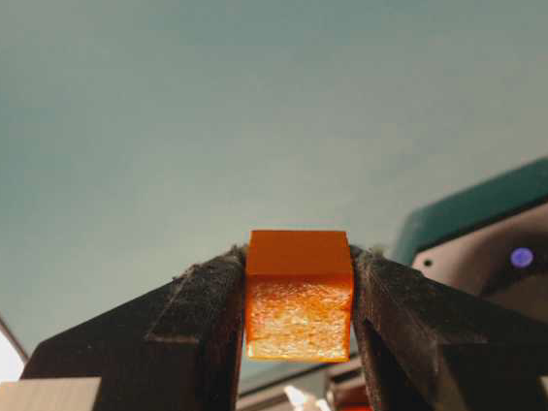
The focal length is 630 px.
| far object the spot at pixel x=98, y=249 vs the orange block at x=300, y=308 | The spot at pixel x=98, y=249 |
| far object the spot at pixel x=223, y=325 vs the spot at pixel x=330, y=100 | The spot at pixel x=330, y=100 |
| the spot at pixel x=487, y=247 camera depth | 352 mm |
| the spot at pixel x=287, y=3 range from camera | 330 mm |
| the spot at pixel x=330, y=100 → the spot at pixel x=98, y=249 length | 176 mm |
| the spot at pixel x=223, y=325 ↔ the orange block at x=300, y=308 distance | 28 mm |
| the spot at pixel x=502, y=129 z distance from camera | 347 mm |
